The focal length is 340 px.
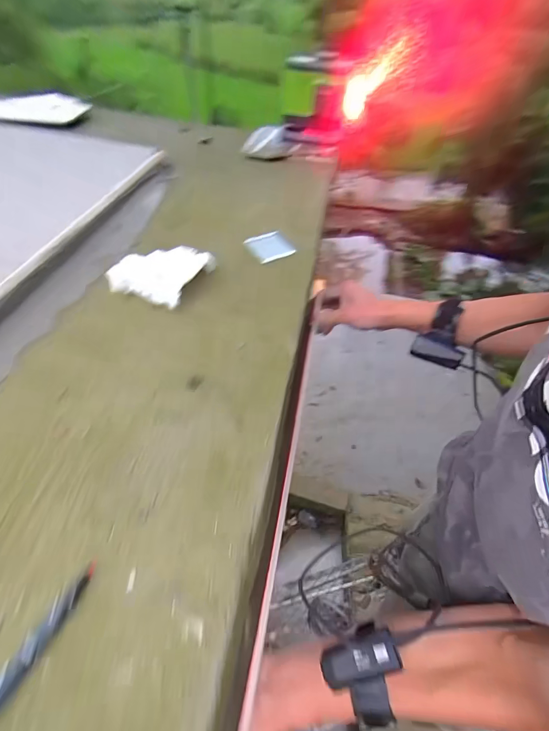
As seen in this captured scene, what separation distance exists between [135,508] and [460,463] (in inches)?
15.11

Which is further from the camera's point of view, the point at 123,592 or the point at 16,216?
the point at 16,216

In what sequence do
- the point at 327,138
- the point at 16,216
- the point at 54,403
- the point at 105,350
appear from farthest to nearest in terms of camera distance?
the point at 16,216 → the point at 327,138 → the point at 105,350 → the point at 54,403

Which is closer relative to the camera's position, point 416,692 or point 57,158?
point 416,692

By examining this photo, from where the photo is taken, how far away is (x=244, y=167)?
593mm

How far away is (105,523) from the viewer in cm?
20.5

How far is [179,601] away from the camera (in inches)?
7.25

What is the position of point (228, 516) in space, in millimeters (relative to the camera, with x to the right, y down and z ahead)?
(-29, 95, 215)

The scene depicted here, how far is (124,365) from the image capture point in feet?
0.928

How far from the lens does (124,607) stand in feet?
0.591

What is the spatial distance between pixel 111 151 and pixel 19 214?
329 millimetres

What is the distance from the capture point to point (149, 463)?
0.761ft

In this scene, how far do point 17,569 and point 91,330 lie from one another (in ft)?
0.615

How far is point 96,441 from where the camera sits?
239mm

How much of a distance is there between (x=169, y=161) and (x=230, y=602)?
59.0 cm

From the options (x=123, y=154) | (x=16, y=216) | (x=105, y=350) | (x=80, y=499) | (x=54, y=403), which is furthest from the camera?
(x=16, y=216)

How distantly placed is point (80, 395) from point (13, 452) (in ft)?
0.180

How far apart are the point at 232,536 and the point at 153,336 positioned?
180 millimetres

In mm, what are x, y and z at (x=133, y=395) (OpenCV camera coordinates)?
(-109, 24, 265)

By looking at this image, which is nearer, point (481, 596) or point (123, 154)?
point (481, 596)

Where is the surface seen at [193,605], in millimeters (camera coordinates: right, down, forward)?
(-44, 129, 183)

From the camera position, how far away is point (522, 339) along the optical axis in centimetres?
45.7

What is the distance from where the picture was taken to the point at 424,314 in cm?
52.4
